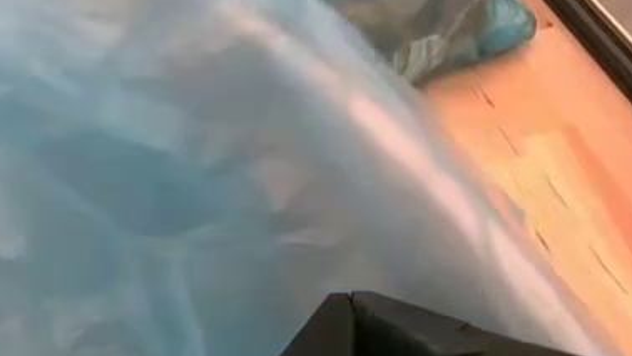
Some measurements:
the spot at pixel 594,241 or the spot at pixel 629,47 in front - The spot at pixel 594,241
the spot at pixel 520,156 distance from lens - 43 cm
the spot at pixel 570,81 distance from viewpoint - 47 cm
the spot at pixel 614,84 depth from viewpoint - 47 cm
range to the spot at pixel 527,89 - 47 cm
